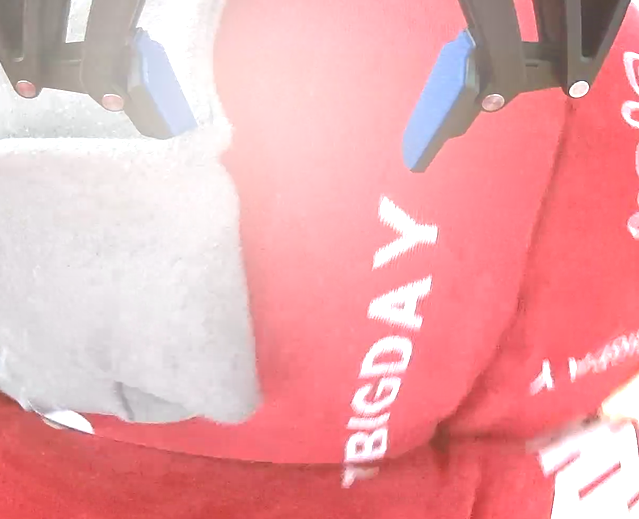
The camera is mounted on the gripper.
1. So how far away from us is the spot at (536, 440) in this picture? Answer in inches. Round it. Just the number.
9
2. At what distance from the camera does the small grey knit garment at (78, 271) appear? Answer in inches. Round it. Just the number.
4
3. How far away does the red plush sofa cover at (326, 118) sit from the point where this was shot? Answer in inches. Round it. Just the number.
5
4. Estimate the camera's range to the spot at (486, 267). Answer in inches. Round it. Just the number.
7
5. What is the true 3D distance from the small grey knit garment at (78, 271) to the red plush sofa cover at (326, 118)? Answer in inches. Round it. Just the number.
5
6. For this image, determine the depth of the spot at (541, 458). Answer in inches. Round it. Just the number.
8
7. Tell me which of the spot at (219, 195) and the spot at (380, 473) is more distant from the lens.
spot at (380, 473)
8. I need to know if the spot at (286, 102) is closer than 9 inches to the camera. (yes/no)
yes
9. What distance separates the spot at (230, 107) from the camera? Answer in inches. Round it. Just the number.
4
